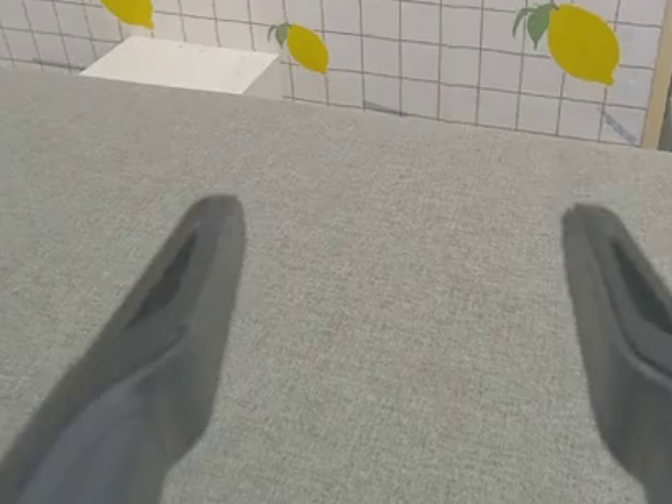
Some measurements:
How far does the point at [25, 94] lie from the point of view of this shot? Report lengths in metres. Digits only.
0.491
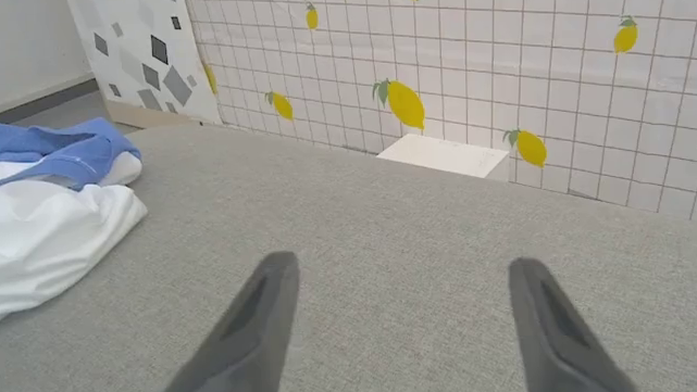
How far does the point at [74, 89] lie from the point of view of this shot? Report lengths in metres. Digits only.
2.108
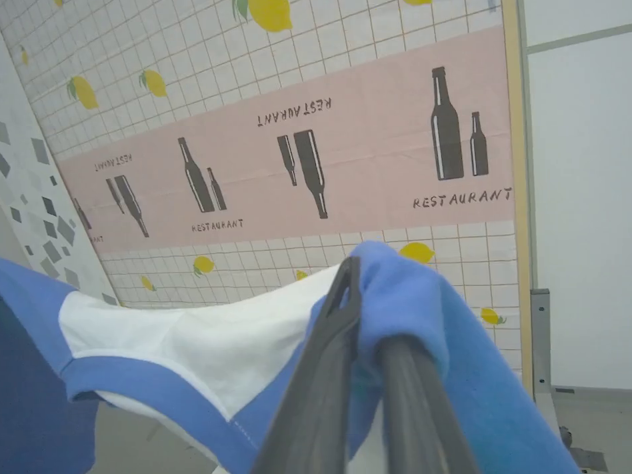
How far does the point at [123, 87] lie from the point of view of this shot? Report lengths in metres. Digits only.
0.855
